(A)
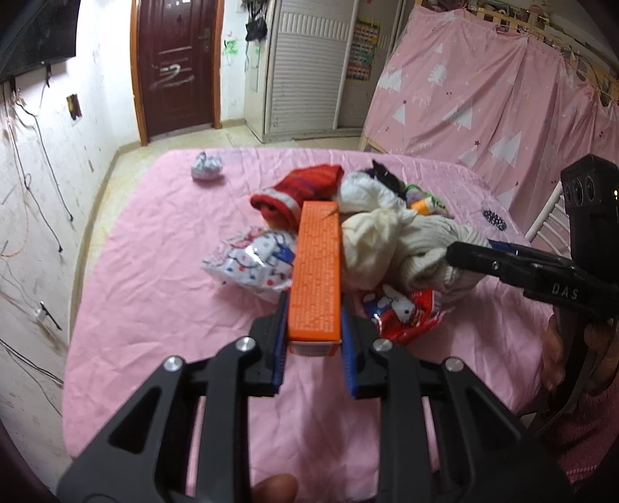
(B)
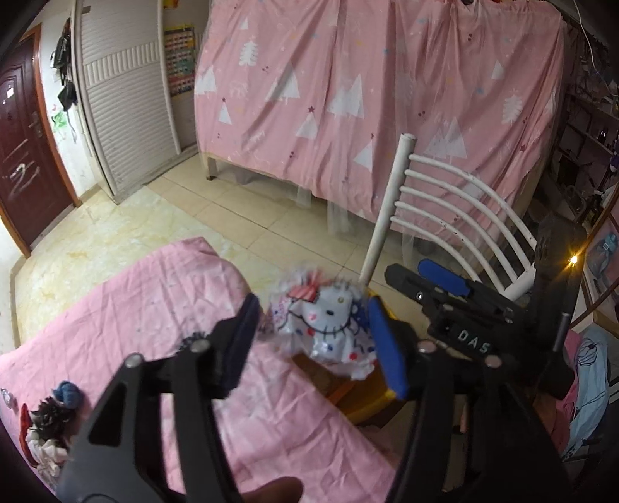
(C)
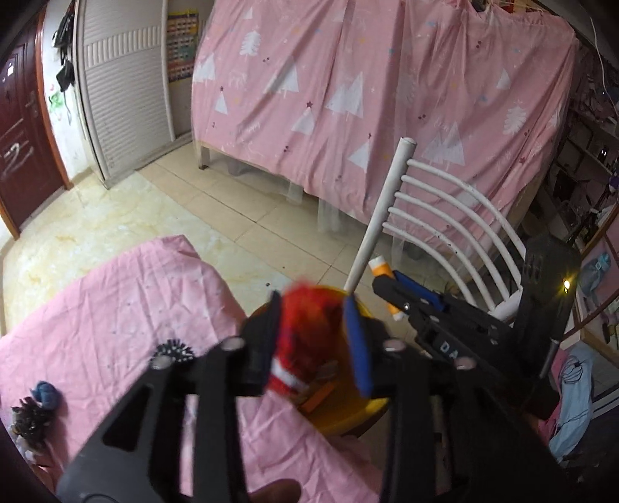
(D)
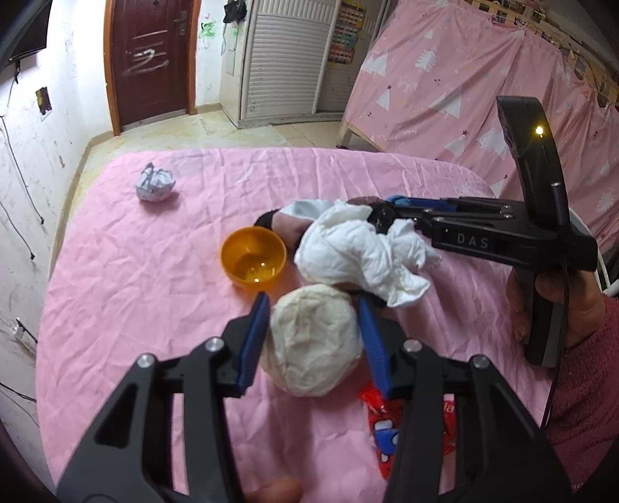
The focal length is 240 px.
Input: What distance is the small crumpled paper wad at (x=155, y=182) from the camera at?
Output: 0.163 m
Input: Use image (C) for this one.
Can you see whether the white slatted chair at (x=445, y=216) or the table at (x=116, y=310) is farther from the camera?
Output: The white slatted chair
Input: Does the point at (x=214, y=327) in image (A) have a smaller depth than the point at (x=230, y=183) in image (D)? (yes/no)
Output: Yes
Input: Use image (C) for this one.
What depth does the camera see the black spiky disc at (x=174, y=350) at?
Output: 0.187 m
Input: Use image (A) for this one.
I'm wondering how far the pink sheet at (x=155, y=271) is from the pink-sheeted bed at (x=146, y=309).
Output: 0.035 m
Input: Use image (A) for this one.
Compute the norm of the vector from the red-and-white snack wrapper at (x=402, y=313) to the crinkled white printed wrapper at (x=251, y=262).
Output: 0.102 m
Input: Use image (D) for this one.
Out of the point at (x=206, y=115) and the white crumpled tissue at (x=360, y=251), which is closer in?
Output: The white crumpled tissue at (x=360, y=251)
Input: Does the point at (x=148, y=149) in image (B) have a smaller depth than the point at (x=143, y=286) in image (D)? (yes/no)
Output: No
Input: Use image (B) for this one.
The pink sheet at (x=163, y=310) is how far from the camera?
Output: 0.229 m
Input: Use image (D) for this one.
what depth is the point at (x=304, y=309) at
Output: 0.102 m
